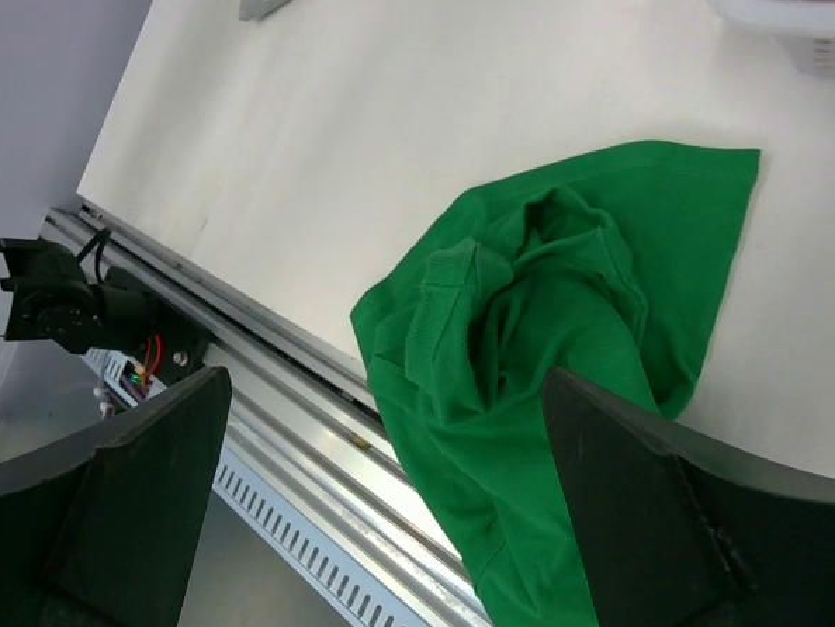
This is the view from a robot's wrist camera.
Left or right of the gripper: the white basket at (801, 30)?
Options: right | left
right
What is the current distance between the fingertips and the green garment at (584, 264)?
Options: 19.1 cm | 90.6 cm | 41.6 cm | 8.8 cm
19.1 cm
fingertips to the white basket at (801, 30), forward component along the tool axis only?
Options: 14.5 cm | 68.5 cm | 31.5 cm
14.5 cm
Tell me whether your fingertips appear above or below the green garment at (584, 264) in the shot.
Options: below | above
below
